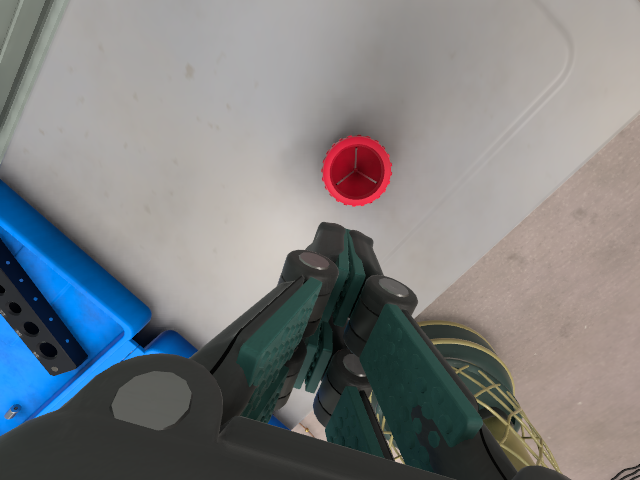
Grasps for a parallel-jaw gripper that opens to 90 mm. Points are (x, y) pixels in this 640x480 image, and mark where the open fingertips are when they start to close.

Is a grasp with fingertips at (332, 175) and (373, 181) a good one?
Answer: No

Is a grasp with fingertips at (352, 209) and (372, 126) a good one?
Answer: Yes

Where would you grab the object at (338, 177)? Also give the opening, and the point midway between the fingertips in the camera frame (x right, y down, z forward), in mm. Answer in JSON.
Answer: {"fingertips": [[317, 191], [393, 141]], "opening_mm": 75, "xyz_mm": [29, -61, 252]}

